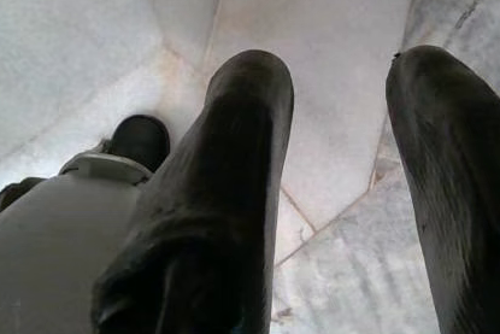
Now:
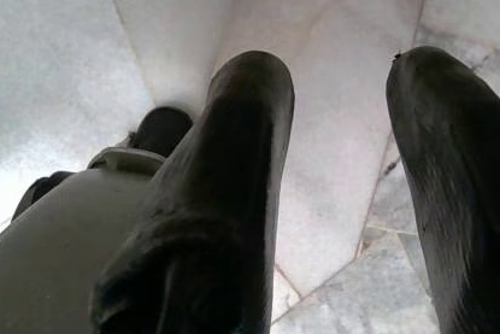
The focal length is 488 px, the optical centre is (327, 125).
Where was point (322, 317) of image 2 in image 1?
[337, 252]
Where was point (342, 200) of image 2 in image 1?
[353, 130]
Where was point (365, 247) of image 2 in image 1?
[378, 179]
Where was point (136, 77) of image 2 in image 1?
[143, 4]
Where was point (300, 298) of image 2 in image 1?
[314, 231]
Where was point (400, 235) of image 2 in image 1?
hidden
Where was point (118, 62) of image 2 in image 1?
out of view
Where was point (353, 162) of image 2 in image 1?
[363, 90]
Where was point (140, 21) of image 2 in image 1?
out of view
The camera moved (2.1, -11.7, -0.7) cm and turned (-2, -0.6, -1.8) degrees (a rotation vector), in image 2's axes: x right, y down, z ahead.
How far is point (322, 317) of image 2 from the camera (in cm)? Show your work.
Match in image 1: (337, 252)
Lens distortion: small
Corrected for the turn = (337, 252) rotated by (2, 0.6, 1.8) degrees = (338, 234)
Parallax in y = 234 − 317 = -83 px
Pixels from centre = 234 − 125 = 109 px
Depth = (focal length × move down − pixels from centre × move ahead) / parallax = (488 × (-11.7) − 109 × (-0.7)) / (-83) = (-5709.6 − (-76.3)) / (-83) = -5633.3 / (-83) = 67.9 cm
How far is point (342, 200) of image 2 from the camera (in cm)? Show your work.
Match in image 1: (353, 130)
Lens distortion: small
Corrected for the turn = (353, 130) rotated by (2, 0.6, 1.8) degrees = (358, 114)
Parallax in y = 114 − 200 = -86 px
Pixels from centre = 114 − 125 = -11 px
Depth = (focal length × move down − pixels from centre × move ahead) / parallax = (488 × (-11.7) − (-11) × (-0.7)) / (-86) = (-5709.6 − 7.7) / (-86) = -5717.3 / (-86) = 66.5 cm
